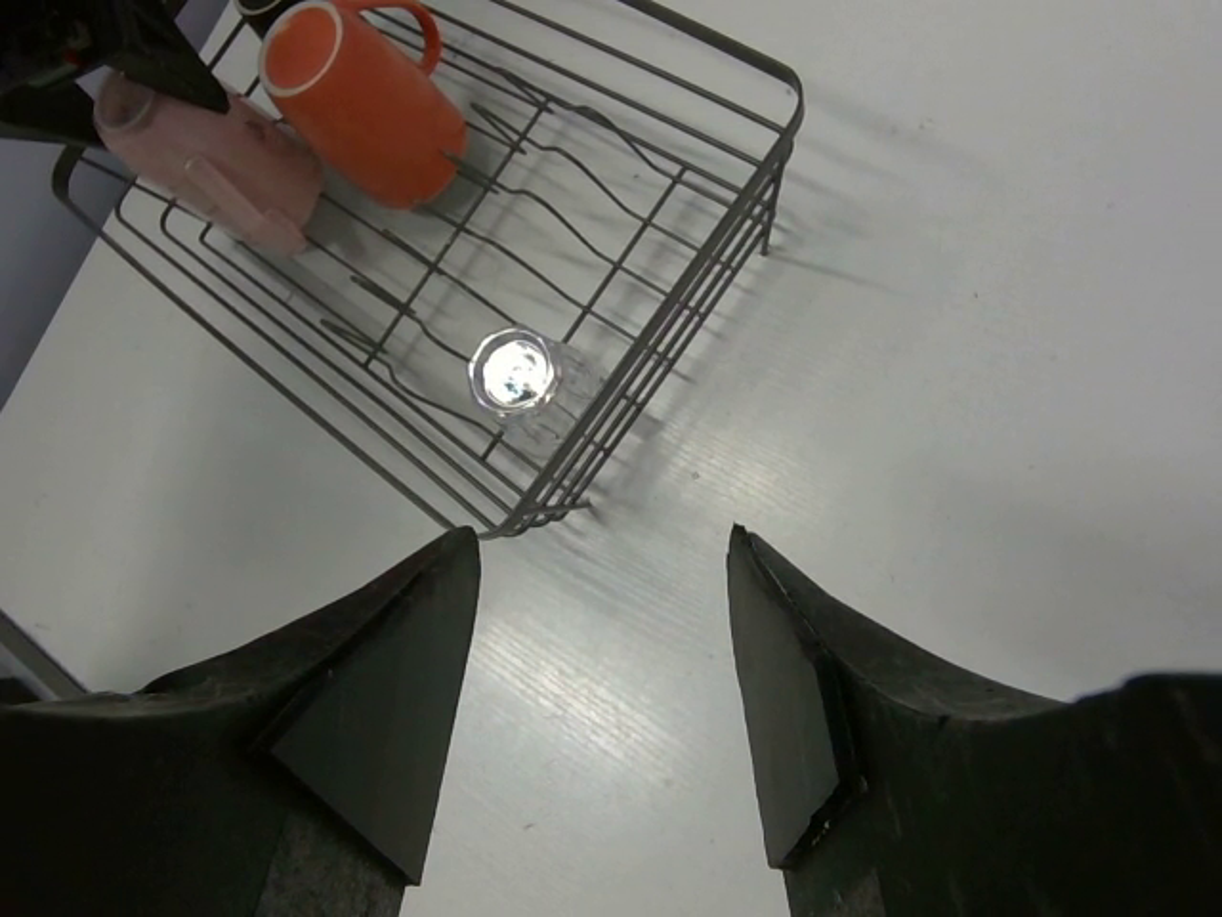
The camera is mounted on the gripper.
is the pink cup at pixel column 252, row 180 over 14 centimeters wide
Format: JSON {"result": false}
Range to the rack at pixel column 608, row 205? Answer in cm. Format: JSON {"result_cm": 46.7}
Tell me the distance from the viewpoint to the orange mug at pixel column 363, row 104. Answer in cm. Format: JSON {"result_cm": 41.0}
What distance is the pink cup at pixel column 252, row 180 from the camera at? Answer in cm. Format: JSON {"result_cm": 45.3}
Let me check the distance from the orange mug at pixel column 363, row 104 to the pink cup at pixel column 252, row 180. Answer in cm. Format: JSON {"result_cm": 9.7}
